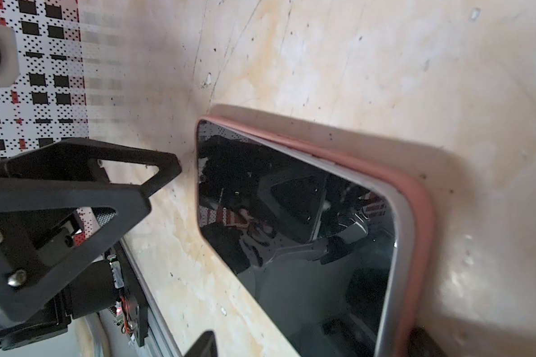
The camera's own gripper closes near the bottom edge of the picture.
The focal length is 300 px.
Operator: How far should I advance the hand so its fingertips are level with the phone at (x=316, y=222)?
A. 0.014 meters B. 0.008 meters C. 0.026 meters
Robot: C. 0.026 meters
